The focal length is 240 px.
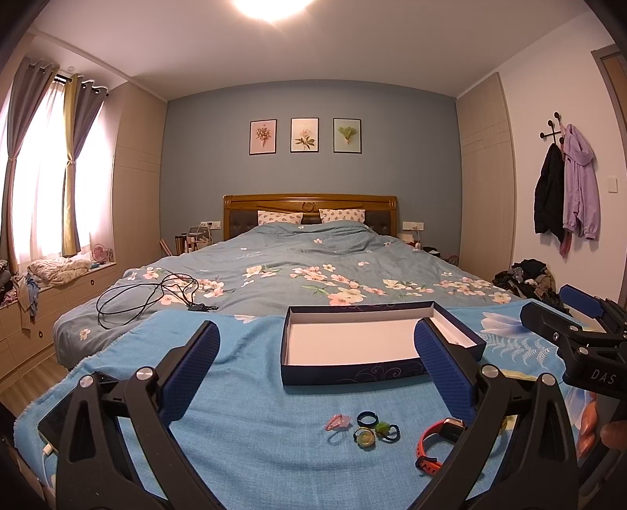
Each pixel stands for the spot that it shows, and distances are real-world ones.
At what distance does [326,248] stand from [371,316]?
1250mm

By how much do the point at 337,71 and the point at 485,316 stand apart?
2.62 m

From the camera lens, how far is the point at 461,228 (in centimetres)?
244.6

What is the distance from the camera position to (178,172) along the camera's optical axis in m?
2.43

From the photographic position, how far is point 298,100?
2.26 metres

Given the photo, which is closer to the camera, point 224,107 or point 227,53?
point 227,53

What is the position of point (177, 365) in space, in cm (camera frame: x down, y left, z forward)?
(4.1, 5.0, 7.2)

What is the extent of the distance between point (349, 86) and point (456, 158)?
147.8 cm

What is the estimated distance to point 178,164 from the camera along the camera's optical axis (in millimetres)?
2411

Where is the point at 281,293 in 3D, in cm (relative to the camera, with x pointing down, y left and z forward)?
(11.3, 9.4, 70.6)

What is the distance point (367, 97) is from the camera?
222.5 cm

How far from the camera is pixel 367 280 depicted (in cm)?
102.9

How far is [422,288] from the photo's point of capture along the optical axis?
0.91 metres

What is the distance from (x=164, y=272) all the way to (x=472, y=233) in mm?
2740

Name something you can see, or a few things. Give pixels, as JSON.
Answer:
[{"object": "phone", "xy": [62, 411]}, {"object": "yellow-green ring", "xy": [365, 438]}, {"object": "dark ring", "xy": [367, 418]}, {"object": "green bead ring", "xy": [386, 429]}, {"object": "red watch band", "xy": [433, 440]}, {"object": "black cable", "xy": [152, 294]}]

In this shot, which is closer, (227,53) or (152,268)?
(152,268)

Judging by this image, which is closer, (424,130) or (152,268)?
(152,268)

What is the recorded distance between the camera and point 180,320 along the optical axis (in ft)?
1.35
